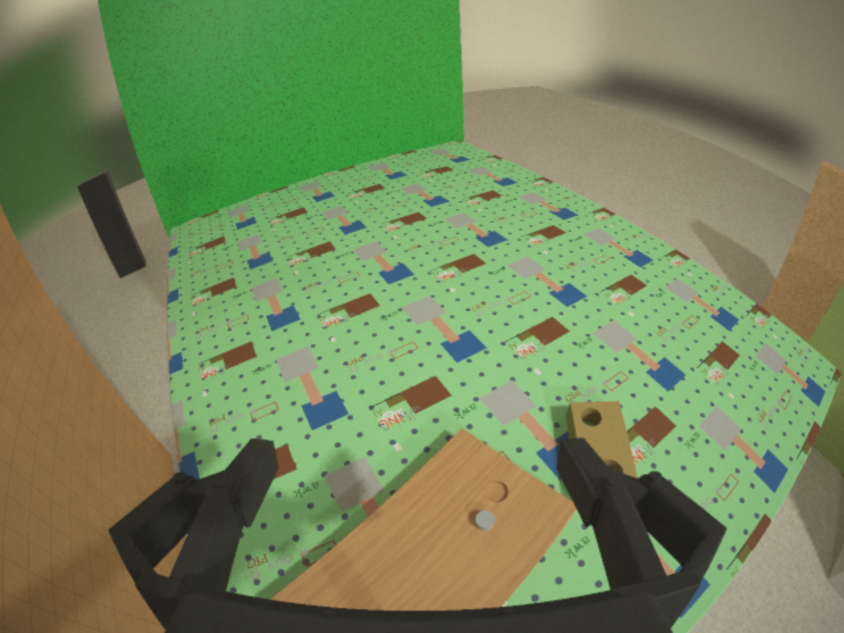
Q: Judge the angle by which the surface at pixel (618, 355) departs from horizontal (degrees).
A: 0°
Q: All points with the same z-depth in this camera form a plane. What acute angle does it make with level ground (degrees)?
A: 49°
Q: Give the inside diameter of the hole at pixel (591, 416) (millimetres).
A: 19 millimetres
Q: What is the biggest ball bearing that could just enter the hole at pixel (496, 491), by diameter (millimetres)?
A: 18 millimetres
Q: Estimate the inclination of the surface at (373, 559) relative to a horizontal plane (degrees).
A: 0°
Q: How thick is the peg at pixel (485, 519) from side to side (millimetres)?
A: 13 millimetres
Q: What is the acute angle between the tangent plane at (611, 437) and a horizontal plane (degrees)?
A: 0°
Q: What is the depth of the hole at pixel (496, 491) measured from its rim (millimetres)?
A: 4 millimetres
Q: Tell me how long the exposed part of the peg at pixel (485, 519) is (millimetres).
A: 7 millimetres
